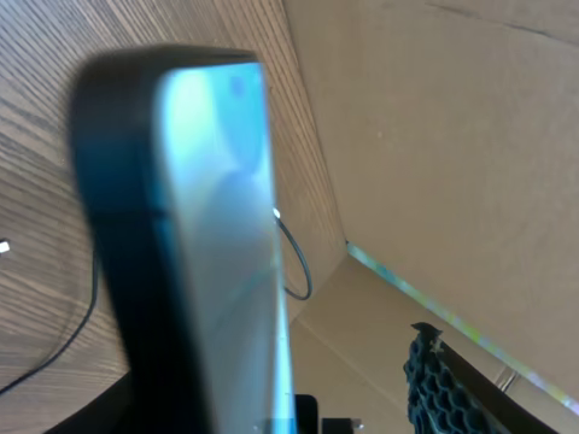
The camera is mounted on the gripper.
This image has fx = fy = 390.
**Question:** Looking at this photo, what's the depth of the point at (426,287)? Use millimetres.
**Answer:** It's about 829 millimetres away.

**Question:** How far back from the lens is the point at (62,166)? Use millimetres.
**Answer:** The depth is 330 millimetres.

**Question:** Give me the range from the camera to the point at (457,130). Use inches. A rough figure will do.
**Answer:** It's about 15 inches away.

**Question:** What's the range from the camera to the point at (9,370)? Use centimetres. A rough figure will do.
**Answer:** Somewhere near 40 centimetres.

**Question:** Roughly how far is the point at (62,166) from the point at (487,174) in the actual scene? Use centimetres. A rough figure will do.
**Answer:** Close to 41 centimetres.

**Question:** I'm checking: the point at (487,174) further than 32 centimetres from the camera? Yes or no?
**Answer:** Yes

